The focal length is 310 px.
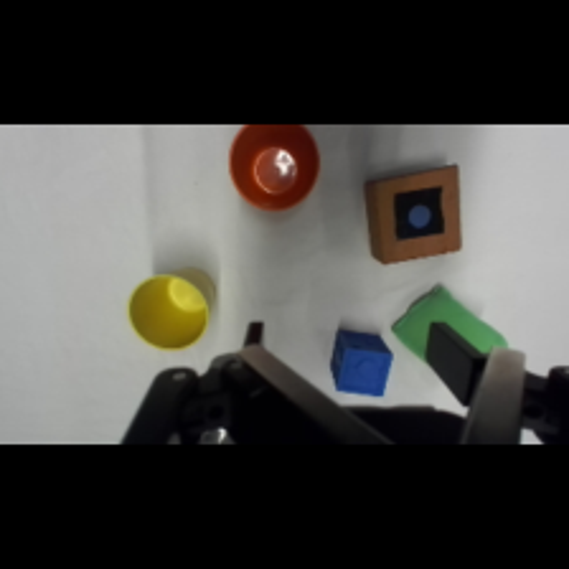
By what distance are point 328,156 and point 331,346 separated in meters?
0.232

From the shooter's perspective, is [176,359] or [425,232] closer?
[425,232]

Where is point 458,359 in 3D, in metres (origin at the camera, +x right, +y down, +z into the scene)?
(0.070, 0.029, 0.125)

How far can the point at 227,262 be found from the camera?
0.373 m

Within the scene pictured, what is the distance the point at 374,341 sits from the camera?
14.83 inches

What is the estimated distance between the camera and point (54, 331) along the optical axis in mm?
393

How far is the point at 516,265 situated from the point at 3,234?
0.618 m

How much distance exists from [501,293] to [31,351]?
606mm

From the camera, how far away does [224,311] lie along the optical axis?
15.26 inches

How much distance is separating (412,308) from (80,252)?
0.410 m

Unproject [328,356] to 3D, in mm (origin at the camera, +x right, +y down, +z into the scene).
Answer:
(57, 91, 405)

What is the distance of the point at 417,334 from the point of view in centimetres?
37.4

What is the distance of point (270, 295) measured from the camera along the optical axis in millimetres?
383

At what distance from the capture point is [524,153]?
1.136ft

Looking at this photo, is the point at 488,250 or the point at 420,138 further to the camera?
the point at 488,250

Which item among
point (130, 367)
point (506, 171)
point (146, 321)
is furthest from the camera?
point (130, 367)

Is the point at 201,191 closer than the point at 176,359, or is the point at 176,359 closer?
the point at 201,191

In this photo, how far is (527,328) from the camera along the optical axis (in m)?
0.398

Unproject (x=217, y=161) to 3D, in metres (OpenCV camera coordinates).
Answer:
(-0.077, -0.143, 0.345)

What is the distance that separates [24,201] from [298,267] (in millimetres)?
326

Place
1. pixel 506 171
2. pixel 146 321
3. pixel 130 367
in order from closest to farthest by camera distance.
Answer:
1. pixel 146 321
2. pixel 506 171
3. pixel 130 367

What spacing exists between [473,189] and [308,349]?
10.80 inches

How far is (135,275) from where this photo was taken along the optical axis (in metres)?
0.376
